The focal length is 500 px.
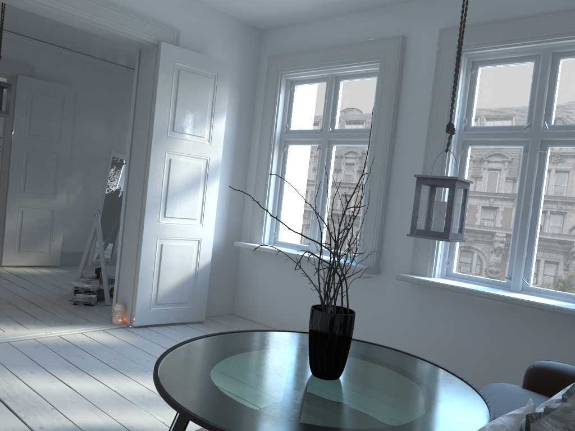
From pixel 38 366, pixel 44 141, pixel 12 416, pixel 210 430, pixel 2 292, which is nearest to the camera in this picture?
pixel 210 430

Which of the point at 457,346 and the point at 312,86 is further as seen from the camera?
the point at 312,86

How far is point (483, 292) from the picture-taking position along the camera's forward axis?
314cm

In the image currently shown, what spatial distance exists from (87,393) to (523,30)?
3.44 meters

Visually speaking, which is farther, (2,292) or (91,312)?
(2,292)

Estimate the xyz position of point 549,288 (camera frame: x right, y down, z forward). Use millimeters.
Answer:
(1668, 408, 3170)

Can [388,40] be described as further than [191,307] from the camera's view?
No

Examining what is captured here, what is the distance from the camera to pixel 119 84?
704cm

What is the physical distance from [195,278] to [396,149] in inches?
80.9

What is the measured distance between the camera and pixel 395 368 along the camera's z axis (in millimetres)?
2181

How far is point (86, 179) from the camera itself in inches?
269

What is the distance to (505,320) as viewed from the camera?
128 inches

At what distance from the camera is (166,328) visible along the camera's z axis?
422cm

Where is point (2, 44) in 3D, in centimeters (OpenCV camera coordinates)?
(-338, -214, 590)

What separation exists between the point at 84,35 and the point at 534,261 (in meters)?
5.19

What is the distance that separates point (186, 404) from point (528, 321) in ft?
8.00

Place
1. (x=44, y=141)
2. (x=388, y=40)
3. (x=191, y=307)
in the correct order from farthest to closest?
(x=44, y=141)
(x=191, y=307)
(x=388, y=40)

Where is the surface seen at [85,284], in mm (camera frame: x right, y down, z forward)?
(-1890, 564, 4662)

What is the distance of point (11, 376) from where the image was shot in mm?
2882

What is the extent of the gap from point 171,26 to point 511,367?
3635 millimetres

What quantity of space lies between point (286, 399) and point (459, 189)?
1.39 meters

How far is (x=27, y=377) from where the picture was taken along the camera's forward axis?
9.48 ft

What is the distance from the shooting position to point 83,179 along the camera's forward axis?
6818mm
